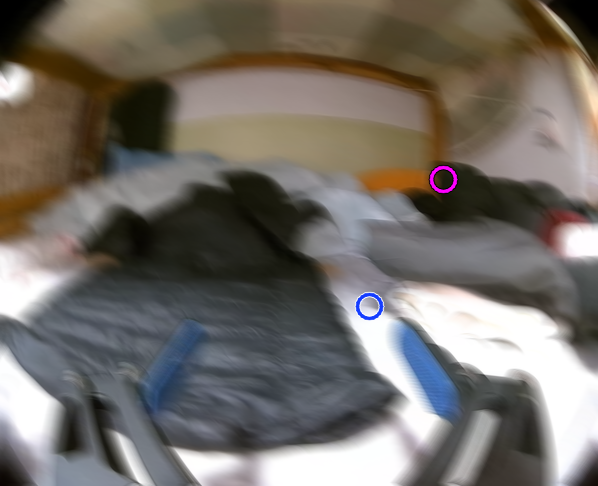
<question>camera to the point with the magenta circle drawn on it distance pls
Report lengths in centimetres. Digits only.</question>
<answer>61.7</answer>
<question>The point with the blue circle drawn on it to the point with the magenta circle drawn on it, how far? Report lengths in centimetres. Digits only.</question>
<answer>53.3</answer>
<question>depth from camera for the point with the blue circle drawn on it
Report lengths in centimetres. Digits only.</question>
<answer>34.6</answer>
